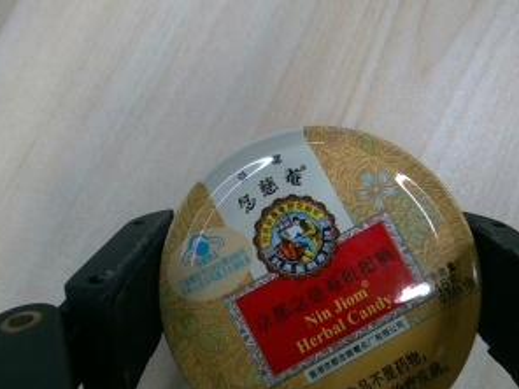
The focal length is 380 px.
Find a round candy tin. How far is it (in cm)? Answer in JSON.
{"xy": [321, 282], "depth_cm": 8.3}
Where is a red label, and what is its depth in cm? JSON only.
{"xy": [305, 312], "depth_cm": 8.3}
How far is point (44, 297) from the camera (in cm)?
10.7
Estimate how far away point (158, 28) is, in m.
0.113
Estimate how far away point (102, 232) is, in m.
0.108
